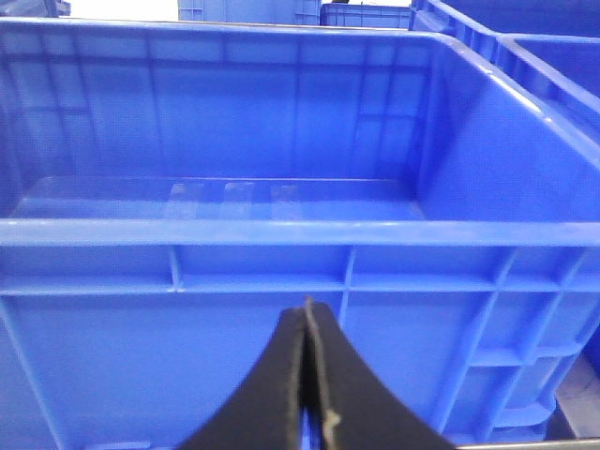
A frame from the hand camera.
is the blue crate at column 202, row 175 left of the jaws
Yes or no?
yes
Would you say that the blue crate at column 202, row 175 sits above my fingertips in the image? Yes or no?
yes
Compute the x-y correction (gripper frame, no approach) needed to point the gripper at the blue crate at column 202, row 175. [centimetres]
left 10.1; down 6.0
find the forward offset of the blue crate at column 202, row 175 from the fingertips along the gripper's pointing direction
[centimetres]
37.1
